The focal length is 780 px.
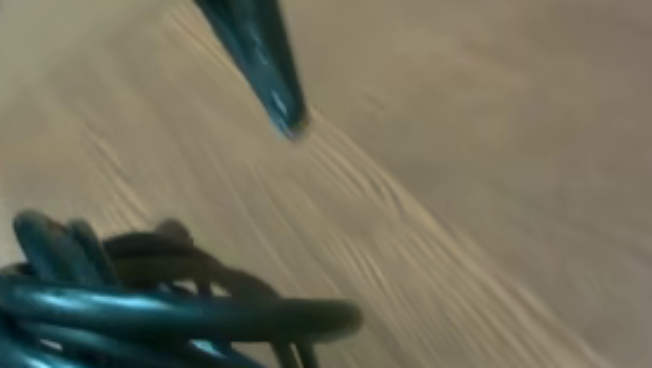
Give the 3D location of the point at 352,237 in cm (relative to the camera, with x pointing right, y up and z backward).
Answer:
(1.5, -3.6, -53.4)

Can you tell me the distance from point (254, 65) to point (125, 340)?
3.70 inches

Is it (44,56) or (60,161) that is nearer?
(60,161)

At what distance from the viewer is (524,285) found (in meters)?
0.466

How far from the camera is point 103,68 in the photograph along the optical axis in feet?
2.827

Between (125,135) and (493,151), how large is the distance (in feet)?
1.141

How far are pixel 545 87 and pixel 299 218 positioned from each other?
194mm

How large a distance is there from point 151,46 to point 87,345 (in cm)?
80.5

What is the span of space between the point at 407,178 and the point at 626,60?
16.7 centimetres

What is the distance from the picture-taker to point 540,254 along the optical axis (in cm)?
48.0

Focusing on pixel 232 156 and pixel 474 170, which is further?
pixel 232 156

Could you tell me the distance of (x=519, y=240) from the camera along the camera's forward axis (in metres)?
0.492

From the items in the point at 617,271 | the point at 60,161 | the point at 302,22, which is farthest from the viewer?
the point at 302,22

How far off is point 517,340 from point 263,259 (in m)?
0.179

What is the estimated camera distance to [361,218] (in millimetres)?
546

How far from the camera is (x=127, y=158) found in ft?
2.287

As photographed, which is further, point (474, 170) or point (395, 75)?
point (395, 75)

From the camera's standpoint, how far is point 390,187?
1.839 ft

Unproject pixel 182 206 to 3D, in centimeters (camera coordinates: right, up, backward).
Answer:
(-11.5, -1.8, -61.6)

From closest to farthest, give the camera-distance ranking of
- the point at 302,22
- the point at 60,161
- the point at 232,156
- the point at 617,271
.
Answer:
the point at 617,271, the point at 232,156, the point at 60,161, the point at 302,22

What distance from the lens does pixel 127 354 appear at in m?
0.092

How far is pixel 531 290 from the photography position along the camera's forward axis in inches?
18.17

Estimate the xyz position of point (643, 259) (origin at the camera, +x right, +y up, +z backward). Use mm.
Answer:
(164, -42, -458)
